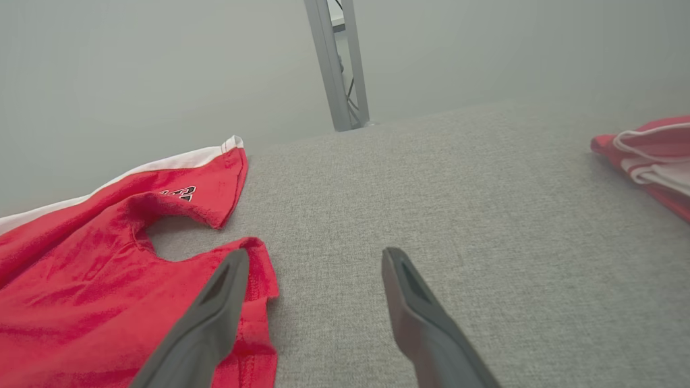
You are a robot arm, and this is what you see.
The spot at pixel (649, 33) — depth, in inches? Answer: 21.4 in.
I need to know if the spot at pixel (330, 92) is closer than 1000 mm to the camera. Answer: Yep.
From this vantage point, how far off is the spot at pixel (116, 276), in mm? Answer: 201 mm.
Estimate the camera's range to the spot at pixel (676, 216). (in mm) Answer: 181 mm.
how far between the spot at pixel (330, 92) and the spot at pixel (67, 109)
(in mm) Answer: 521 mm.
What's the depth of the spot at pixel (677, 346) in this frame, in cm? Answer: 13.1 cm.
